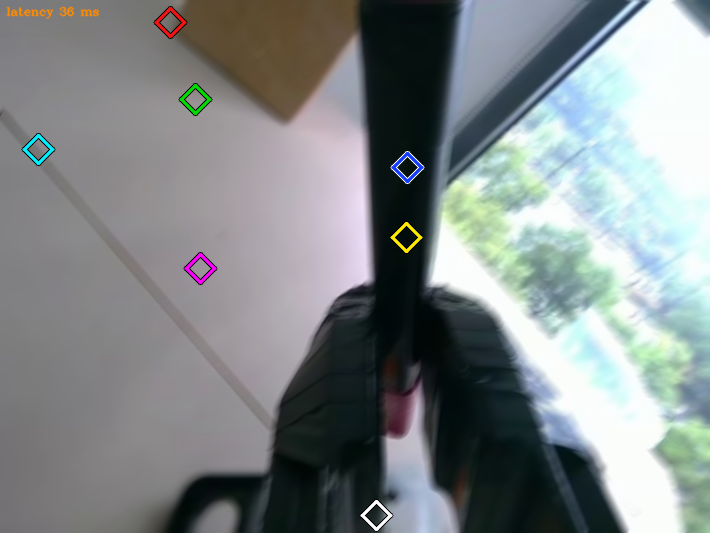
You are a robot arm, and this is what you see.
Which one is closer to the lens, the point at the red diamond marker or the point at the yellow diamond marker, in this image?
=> point at the yellow diamond marker
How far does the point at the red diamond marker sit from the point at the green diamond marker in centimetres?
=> 12.3
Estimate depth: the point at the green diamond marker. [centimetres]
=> 39.5
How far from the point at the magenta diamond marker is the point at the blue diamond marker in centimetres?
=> 22.9
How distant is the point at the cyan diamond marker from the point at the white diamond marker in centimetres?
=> 27.8
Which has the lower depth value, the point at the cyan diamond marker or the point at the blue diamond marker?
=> point at the blue diamond marker
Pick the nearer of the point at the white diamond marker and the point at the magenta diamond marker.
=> point at the white diamond marker
